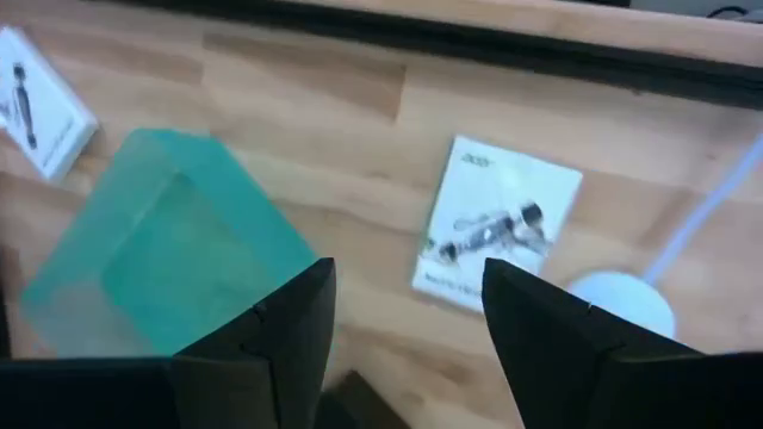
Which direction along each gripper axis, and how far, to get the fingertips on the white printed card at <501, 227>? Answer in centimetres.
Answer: Right: 7.3 centimetres; down: 4.6 centimetres; forward: 14.8 centimetres.
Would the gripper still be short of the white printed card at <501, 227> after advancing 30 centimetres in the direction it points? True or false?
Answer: False.
